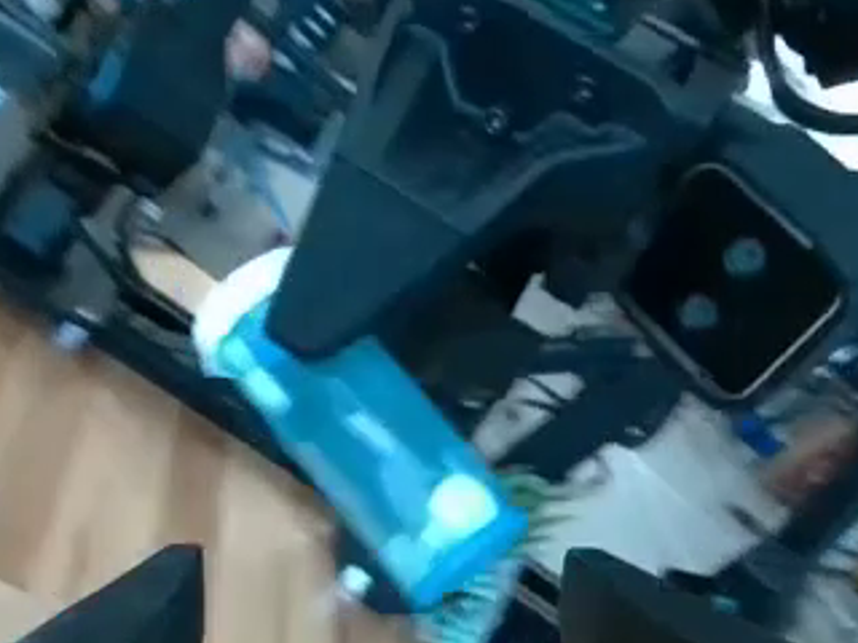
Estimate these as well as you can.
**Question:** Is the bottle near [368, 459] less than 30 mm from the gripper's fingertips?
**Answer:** no

